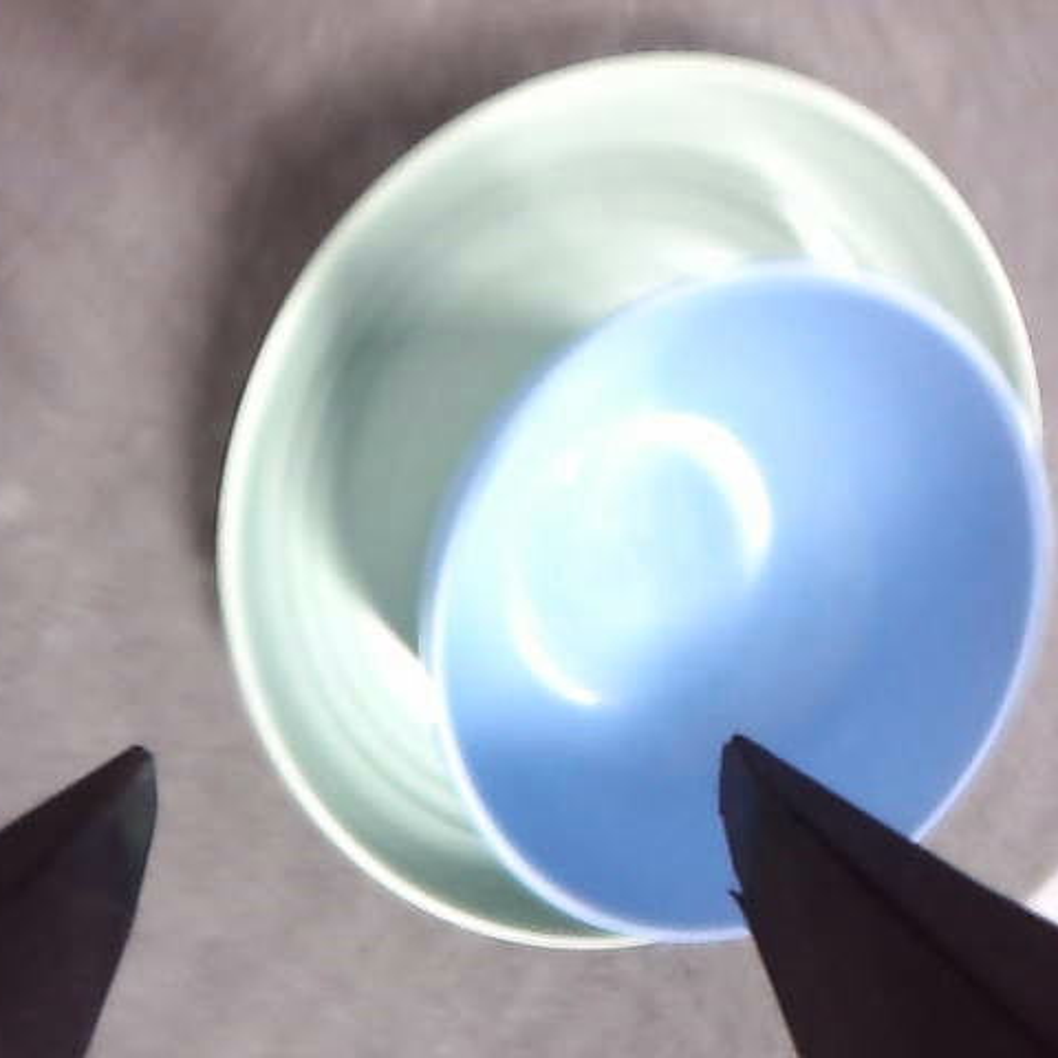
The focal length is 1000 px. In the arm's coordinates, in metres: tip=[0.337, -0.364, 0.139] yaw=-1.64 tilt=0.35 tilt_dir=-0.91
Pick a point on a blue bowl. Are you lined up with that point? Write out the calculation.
Blue bowl: pixel (757, 596)
Going straight down, the gripper lands at: (325, 607)
Gap right in the image ≈ 0.113 m
Gap up in the image ≈ -0.004 m
Image right, in the arm's axes = (cos(yaw), sin(yaw)) = (cos(-1.64), sin(-1.64)) = (-0.069, -0.998)
Image up, in the arm's axes = (-sin(yaw), cos(yaw)) = (0.998, -0.069)
Move = gap right × image right + gap up × image up = 0.113 × (-0.069, -0.998) + (-0.004) × (0.998, -0.069) = (-0.012, -0.112) m
New position = tip + move = (0.337, -0.364) + (-0.012, -0.112) = (0.325, -0.476) m
Distance to move = √((-0.012)² + (-0.112)²) = 0.113 m
Lined up (within 0.02 m)? 0.113 ≥ 0.02, so no
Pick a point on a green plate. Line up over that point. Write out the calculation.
Green plate: pixel (360, 441)
Going straight down, the gripper lands at: (325, 607)
Gap right in the image ≈ 0.009 m
Gap up in the image ≈ 0.037 m
Image right, in the arm's axes = (cos(yaw), sin(yaw)) = (cos(-1.64), sin(-1.64)) = (-0.069, -0.998)
Image up, in the arm's axes = (-sin(yaw), cos(yaw)) = (0.998, -0.069)
Move = gap right × image right + gap up × image up = 0.009 × (-0.069, -0.998) + 0.037 × (0.998, -0.069) = (0.036, -0.012) m
New position = tip + move = (0.337, -0.364) + (0.036, -0.012) = (0.373, -0.376) m
Distance to move = √(0.036² + (-0.012)²) = 0.038 m
Lined up before the move (within 0.02 m)? 0.038 ≥ 0.02, so no
